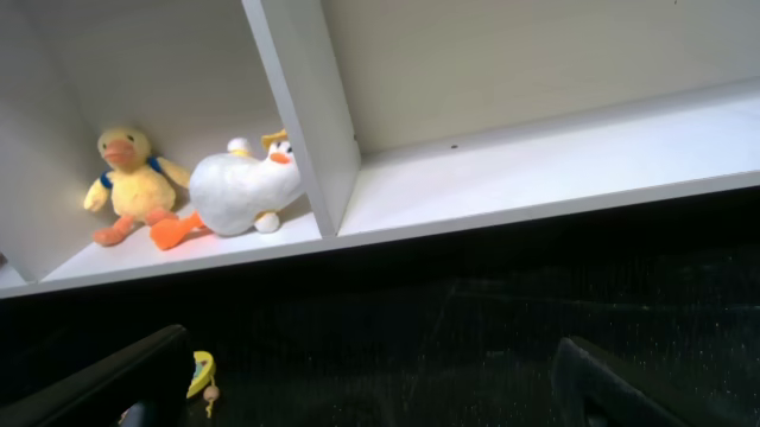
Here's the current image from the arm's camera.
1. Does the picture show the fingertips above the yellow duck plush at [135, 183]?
no
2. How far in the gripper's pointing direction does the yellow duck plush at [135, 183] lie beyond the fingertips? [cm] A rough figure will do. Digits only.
32
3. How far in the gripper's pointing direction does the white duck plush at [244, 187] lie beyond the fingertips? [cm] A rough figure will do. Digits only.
24
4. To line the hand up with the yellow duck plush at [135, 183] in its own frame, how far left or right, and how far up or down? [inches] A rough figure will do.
11 to the left, 4 down
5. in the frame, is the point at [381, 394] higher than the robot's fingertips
no
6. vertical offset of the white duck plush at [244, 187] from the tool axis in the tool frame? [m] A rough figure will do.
0.06 down
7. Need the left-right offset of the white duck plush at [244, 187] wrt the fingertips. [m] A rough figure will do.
0.12 to the left
